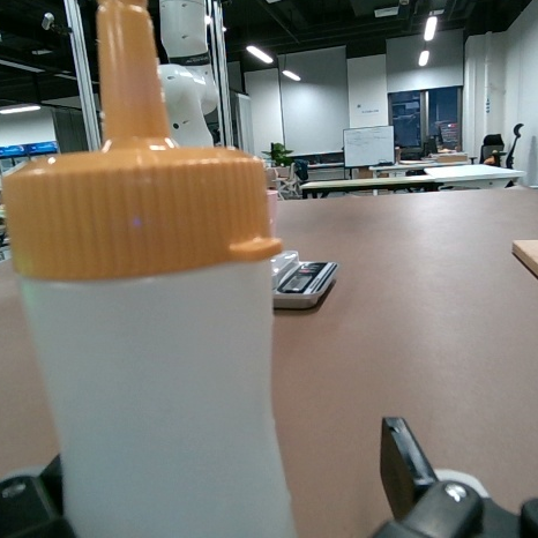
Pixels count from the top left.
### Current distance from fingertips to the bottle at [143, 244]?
0.115 meters.

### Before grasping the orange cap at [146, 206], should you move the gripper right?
No.

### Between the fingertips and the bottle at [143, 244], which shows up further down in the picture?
The fingertips.

